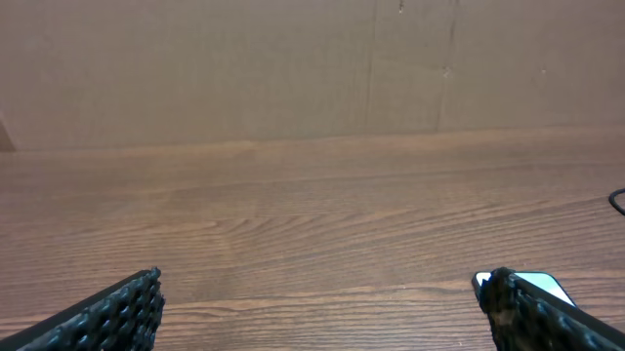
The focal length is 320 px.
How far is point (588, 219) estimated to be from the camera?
1.280 ft

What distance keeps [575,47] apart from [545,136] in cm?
17.1

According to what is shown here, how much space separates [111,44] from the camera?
52.9 cm

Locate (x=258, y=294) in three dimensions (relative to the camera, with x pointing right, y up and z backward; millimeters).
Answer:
(-53, -113, -302)

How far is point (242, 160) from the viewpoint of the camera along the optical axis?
547 millimetres

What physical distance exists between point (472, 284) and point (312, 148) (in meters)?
0.35

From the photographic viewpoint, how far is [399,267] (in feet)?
1.08

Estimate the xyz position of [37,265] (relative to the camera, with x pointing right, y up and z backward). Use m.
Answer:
(-0.298, -0.097, -0.339)

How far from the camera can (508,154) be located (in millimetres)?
551

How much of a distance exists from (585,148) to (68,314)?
0.74 m

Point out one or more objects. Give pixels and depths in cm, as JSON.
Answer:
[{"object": "brown cardboard wall", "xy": [292, 67], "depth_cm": 57.1}]

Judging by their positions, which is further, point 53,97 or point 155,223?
point 53,97

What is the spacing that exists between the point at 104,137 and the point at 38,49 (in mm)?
169

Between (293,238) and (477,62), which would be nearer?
(293,238)

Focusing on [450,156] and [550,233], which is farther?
[450,156]

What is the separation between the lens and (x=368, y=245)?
1.177 ft

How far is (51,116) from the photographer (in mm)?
575

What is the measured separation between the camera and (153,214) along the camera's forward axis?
41.6 centimetres
